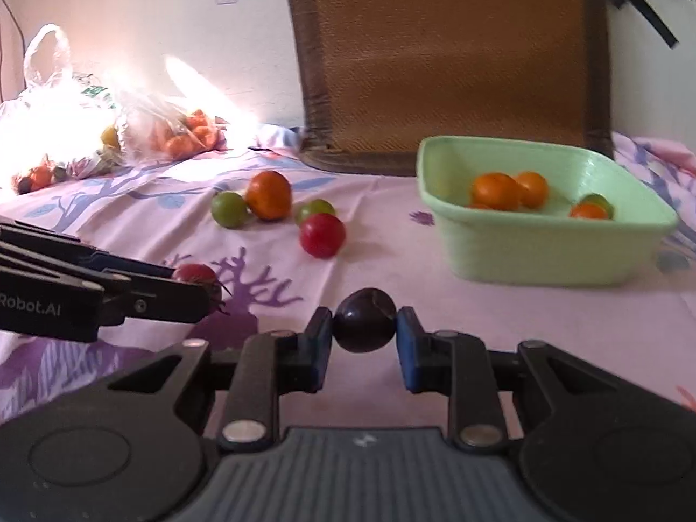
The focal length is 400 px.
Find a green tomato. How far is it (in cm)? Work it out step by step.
Pixel: (229, 210)
Opposite edges: (223, 192), (235, 228)
Apparent size = √((235 - 223)² + (228 - 192)²) = 38 px
True size ≈ 3.0 cm
Distance from the camera = focal length · true size / apparent size = 400 · 3.0 / 38 = 31.6 cm
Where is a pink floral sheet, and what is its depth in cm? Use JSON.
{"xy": [693, 303], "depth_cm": 20.0}
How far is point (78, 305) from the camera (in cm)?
10.2
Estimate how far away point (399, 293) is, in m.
0.233
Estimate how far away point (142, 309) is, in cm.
12.9
